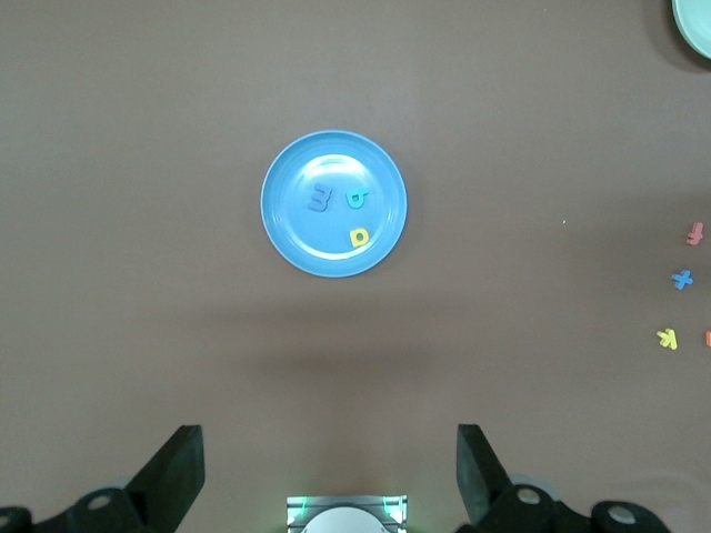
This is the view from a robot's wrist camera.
<question>With the gripper opened to 3 in, will the blue plate at <334, 197> fit between the fingers?</question>
<answer>Nope.</answer>
